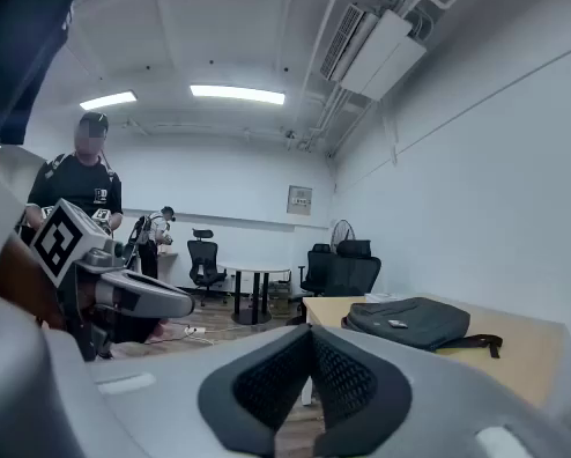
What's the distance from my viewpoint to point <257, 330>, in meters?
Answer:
about 1.81 m
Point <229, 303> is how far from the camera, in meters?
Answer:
about 2.53 m
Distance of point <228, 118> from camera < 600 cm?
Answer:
yes
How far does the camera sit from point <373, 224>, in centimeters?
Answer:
about 185 cm
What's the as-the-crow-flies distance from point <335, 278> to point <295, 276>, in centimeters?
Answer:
about 159 cm
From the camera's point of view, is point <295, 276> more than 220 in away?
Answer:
no
